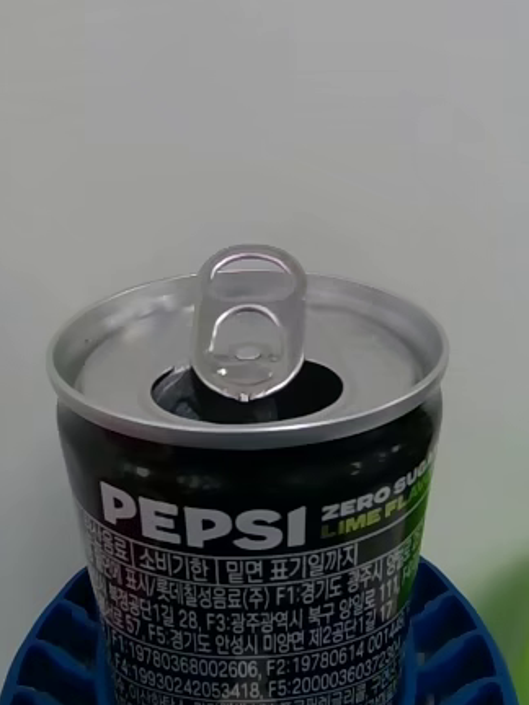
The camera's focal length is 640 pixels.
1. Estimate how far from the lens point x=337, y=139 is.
180 millimetres.
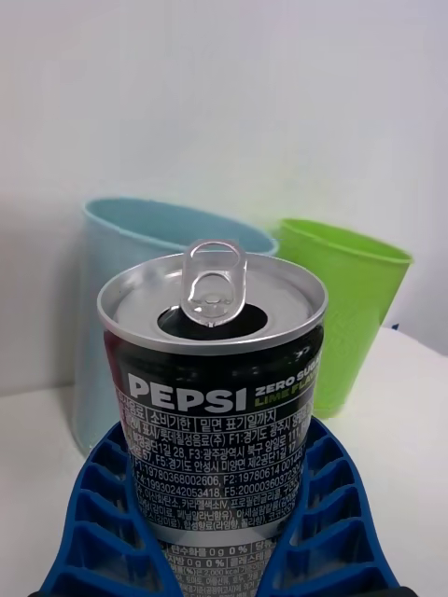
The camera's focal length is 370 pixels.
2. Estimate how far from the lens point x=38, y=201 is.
327 millimetres.
